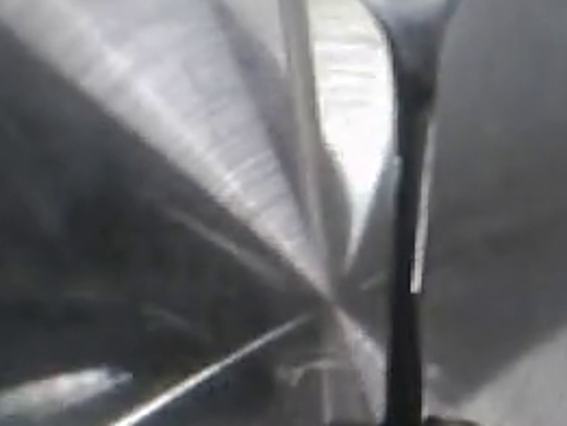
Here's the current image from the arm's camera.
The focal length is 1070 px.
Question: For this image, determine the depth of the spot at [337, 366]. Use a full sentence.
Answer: The camera's distance to the spot at [337, 366] comes out to 140 millimeters.

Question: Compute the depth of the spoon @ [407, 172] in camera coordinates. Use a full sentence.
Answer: The z-distance from the camera to the spoon @ [407, 172] is 134 millimeters.

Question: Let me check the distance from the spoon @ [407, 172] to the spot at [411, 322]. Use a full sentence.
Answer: The straight-line distance between the spoon @ [407, 172] and the spot at [411, 322] is 20 millimeters.

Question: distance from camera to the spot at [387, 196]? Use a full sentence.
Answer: The camera is separated from the spot at [387, 196] by 135 millimeters.

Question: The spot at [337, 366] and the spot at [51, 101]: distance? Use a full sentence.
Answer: distance from the spot at [337, 366] to the spot at [51, 101] is roughly 49 millimeters

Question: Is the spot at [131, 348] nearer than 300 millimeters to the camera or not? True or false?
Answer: True

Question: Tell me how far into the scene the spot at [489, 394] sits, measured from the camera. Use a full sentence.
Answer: In this image, the depth of the spot at [489, 394] is roughly 143 millimeters.

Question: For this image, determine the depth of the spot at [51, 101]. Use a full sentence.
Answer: The spot at [51, 101] lies at roughly 129 millimeters from the camera.

